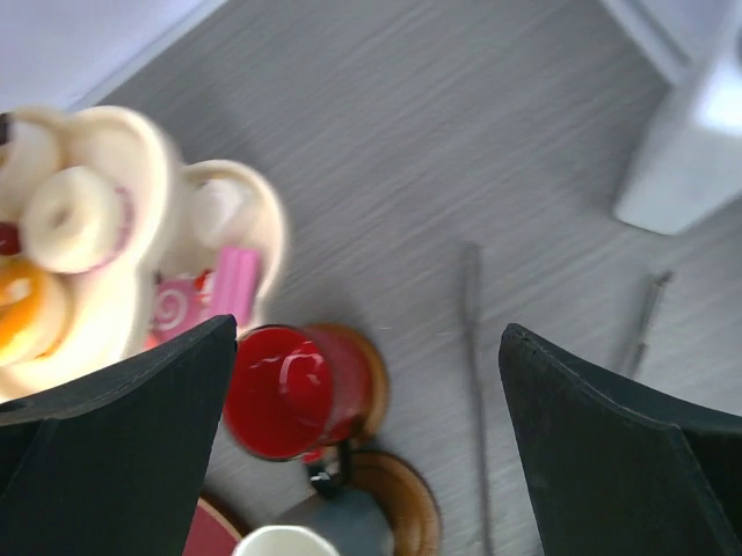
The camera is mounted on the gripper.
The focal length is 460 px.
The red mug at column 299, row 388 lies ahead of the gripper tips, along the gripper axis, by 8.6 cm.
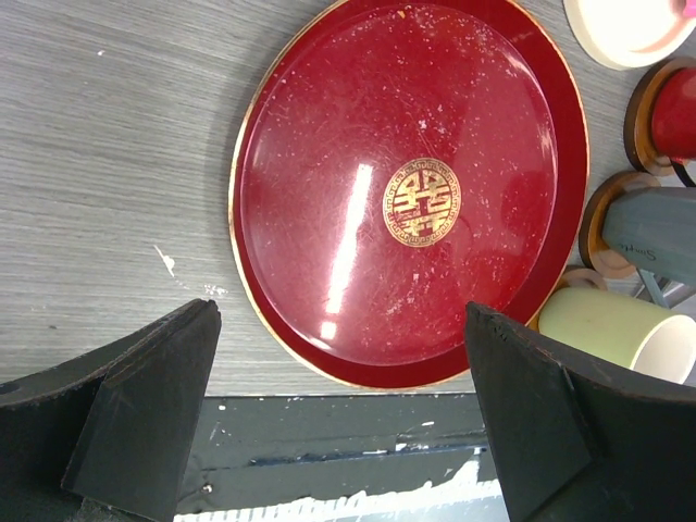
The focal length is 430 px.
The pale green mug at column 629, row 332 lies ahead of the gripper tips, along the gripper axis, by 8.5 cm.
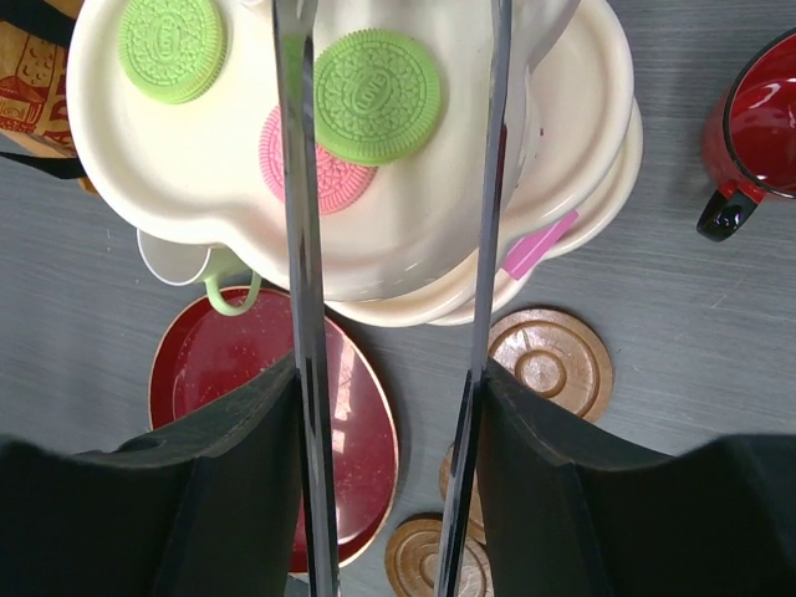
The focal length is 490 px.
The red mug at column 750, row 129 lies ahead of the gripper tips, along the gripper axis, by 21.3 cm.
